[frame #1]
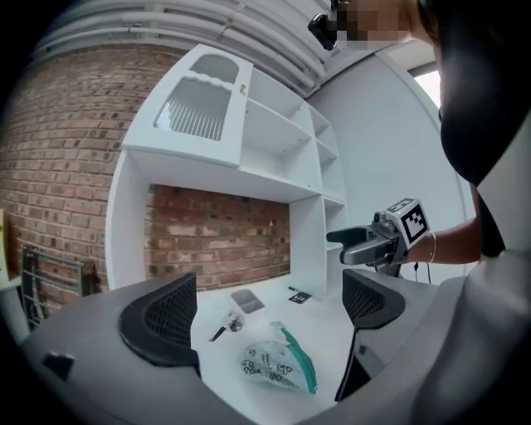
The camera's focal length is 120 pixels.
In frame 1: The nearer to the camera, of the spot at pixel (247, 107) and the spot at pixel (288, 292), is the spot at pixel (247, 107).
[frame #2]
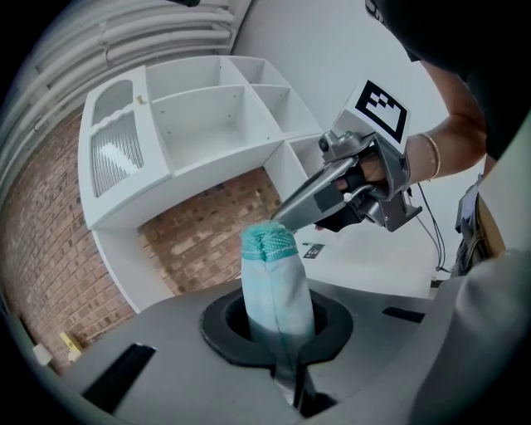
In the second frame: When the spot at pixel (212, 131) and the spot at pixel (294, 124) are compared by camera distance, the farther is the spot at pixel (294, 124).
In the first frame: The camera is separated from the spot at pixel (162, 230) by 431 mm.
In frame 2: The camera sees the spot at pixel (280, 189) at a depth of 644 mm.
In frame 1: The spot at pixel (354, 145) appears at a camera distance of 809 mm.
